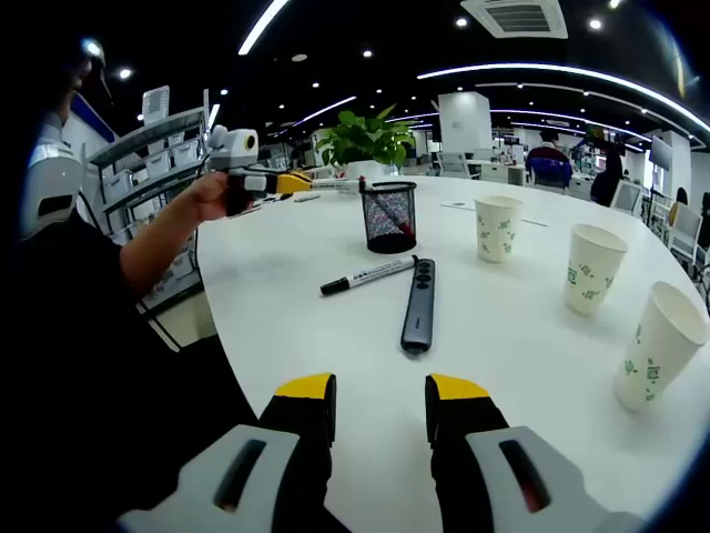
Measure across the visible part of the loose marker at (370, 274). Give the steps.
Physical span ≈ 12.7 cm
Endpoints: (320, 292), (414, 260)
Apparent span = √((414 - 320)² + (292 - 260)²) = 99 px
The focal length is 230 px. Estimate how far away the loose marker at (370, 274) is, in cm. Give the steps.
Distance from the camera = focal length · physical span / apparent span = 230 · 12.7 / 99 = 29.5 cm
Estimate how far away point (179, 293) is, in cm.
186.2
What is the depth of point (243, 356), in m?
0.19
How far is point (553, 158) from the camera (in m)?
1.66
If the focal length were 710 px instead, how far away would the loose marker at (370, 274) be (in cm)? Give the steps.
Distance from the camera = focal length · physical span / apparent span = 710 · 12.7 / 99 = 91.1 cm
